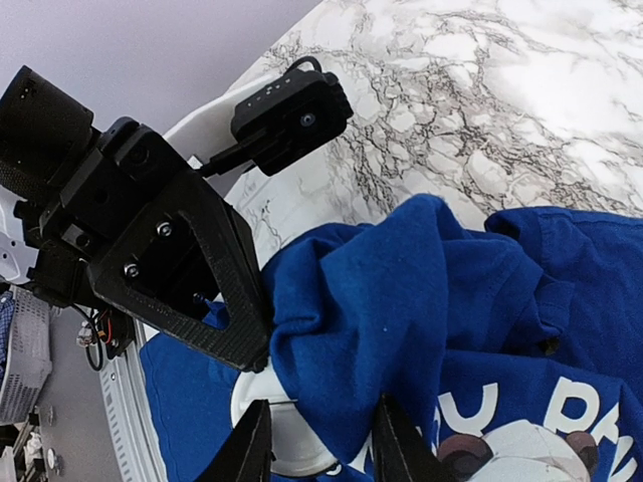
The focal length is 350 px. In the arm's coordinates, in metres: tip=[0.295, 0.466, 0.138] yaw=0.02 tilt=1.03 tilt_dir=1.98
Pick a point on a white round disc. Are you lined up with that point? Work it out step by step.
White round disc: pixel (291, 432)
Spot straight below the gripper: (317, 413)
Offset right in the picture ≈ -0.006 m
Offset up in the picture ≈ -0.006 m
Picture right, in the arm's axes = (cos(yaw), sin(yaw)) = (cos(0.02), sin(0.02)) = (1.000, 0.020)
Picture up, in the arm's axes = (-sin(yaw), cos(yaw)) = (-0.020, 1.000)
Move = offset right * picture right + offset up * picture up = -0.006 * (1.000, 0.020) + (-0.006) * (-0.020, 1.000) = (-0.006, -0.006) m
Goal = tip + move = (0.295, 0.466) + (-0.006, -0.006) = (0.289, 0.460) m
Length of the move = sqrt((-0.006)^2 + (-0.006)^2) = 0.008 m
Lined up (within 0.02 m)? 0.008 < 0.02, so yes
